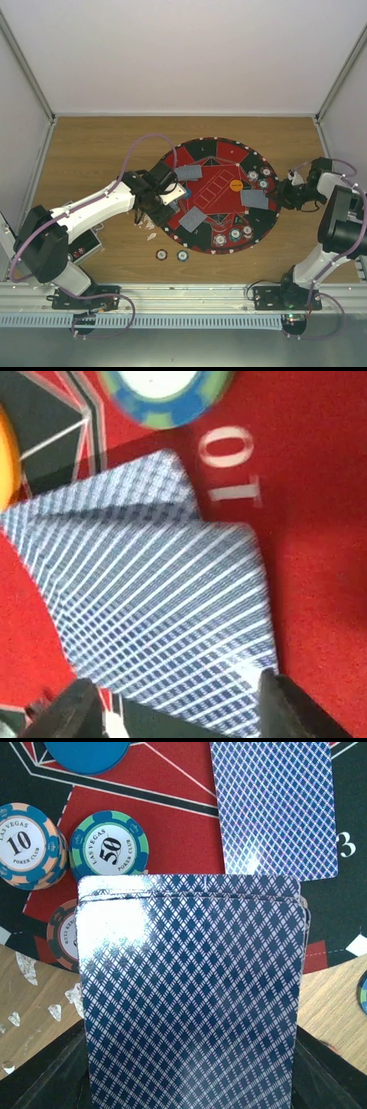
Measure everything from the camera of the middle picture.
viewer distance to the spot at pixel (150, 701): 15.7 cm
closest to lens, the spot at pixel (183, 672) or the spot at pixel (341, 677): the spot at pixel (341, 677)
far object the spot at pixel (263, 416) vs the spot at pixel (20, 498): the spot at pixel (20, 498)
